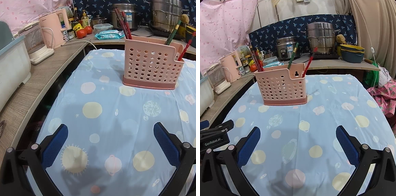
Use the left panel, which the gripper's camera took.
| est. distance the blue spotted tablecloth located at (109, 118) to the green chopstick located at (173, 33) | 0.305 m |
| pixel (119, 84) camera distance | 0.325 m |
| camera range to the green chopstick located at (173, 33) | 0.201 m |
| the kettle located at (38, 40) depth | 0.535 m |
